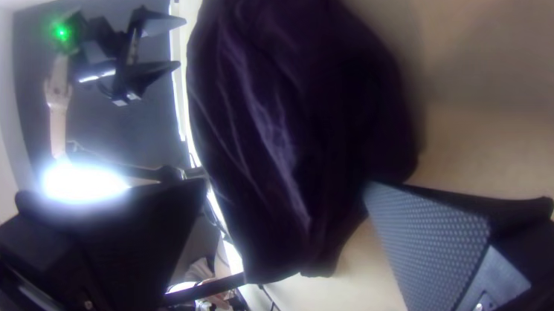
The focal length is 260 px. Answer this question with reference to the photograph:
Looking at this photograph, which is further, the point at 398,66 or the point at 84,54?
the point at 84,54

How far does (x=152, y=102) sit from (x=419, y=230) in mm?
1768

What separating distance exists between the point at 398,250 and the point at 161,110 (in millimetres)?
1765

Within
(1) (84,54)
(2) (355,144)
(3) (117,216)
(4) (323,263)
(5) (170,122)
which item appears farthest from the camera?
(5) (170,122)

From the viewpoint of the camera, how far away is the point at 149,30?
1.081ft

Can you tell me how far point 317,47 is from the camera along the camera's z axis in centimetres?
10.8

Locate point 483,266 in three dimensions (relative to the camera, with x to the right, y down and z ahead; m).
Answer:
(0.044, 0.026, 0.038)

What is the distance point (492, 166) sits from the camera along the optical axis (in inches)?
3.26

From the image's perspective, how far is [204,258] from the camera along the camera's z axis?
2445 millimetres

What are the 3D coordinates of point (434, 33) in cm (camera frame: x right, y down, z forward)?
(7.4, -5.5, 9.2)

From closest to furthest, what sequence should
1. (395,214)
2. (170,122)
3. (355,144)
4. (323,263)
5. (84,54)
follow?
(395,214), (355,144), (323,263), (84,54), (170,122)

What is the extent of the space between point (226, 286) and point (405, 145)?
0.445m

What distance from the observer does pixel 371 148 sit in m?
0.143

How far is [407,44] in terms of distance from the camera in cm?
10.7

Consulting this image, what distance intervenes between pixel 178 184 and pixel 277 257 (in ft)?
0.418

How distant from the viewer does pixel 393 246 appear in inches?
3.20

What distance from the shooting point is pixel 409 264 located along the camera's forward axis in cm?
7.0

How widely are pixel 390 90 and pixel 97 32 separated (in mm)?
362

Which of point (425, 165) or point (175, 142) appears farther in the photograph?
point (175, 142)

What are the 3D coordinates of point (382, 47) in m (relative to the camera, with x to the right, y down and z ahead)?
(0.058, -0.058, 0.121)

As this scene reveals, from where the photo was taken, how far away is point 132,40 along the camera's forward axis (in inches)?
12.29

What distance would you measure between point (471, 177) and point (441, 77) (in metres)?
0.050

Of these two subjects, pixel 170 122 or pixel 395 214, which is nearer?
pixel 395 214
